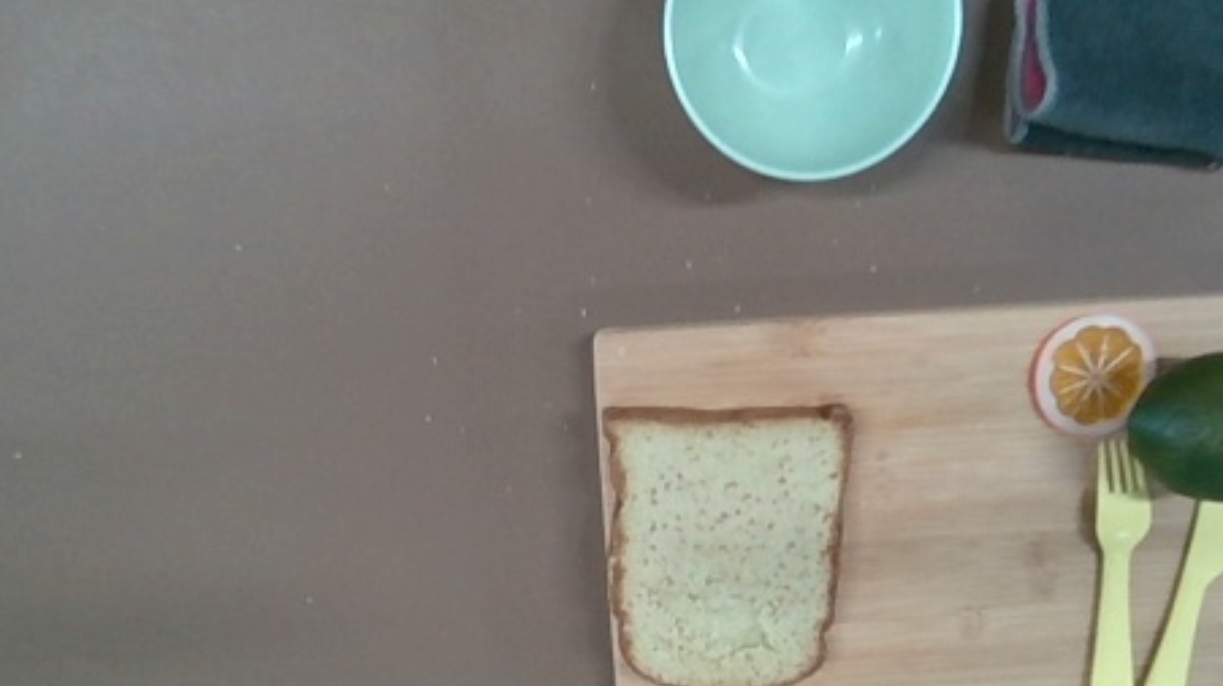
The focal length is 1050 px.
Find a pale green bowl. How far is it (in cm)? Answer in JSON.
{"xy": [812, 1], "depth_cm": 45.3}
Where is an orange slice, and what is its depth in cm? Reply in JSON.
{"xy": [1096, 361], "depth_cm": 48.8}
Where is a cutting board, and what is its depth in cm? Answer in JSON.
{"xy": [969, 562], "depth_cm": 51.6}
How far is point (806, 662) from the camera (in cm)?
52.9
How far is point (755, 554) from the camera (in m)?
0.513
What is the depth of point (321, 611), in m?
0.542
